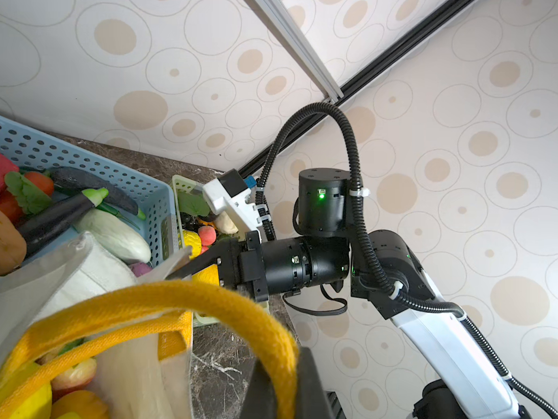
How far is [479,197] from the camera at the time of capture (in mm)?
652

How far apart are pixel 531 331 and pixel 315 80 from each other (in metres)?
0.769

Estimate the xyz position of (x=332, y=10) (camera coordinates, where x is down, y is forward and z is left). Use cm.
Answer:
(-38.3, 54.6, -11.1)

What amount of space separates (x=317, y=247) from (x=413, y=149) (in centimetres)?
57.4

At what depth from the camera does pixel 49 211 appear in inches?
14.57

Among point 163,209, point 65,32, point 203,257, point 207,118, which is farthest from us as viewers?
point 207,118

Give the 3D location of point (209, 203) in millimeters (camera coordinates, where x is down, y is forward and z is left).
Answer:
(-7, 312, 82)

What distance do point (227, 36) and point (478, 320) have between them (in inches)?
32.49

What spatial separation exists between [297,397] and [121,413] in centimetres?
31.7

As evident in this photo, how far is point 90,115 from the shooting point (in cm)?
51.8

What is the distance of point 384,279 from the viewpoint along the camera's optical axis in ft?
0.853

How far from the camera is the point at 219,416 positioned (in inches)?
18.92

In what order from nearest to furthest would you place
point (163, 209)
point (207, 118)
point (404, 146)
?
point (163, 209)
point (207, 118)
point (404, 146)

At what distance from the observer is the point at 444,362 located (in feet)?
0.957

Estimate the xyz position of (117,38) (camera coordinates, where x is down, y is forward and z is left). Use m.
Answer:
(-0.253, 0.424, 0.256)

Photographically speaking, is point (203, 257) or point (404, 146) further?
point (404, 146)

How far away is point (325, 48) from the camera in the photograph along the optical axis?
2.073ft

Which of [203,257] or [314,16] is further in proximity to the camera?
[314,16]

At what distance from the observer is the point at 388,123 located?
761 mm

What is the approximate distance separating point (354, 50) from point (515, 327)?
73.7cm

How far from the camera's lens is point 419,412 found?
1.269 feet

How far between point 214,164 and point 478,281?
79.9cm

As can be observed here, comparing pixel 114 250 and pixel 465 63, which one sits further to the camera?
pixel 465 63
